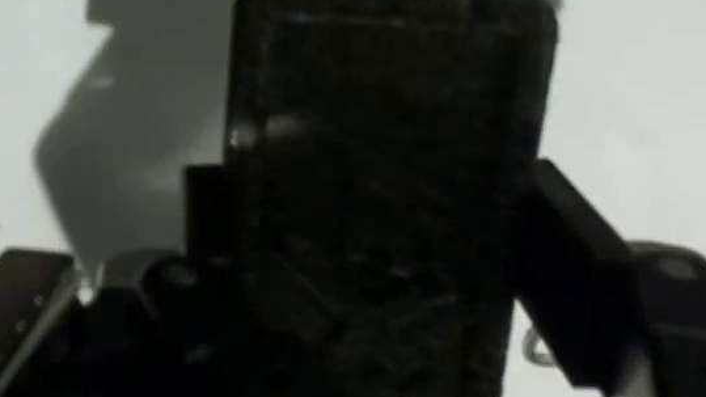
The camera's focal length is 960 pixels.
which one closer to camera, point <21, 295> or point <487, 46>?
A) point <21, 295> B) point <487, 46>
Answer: A
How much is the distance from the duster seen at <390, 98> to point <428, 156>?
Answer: 12 mm.
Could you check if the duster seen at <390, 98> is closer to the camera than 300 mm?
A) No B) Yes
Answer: B
